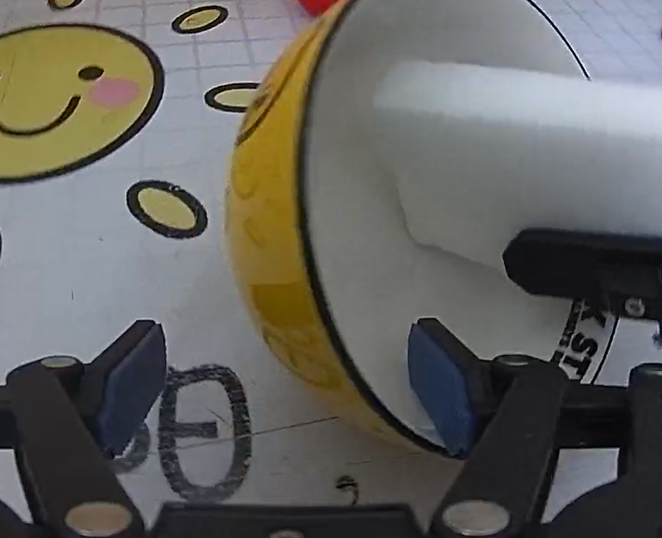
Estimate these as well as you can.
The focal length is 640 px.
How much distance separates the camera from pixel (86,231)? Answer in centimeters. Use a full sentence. Looking through the camera, pixel (86,231) is about 20.5 cm away.
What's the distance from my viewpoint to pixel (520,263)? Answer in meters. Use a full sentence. From the viewpoint of this photo, pixel (520,263) is 0.152 m away.
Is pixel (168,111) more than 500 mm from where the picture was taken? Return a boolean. False
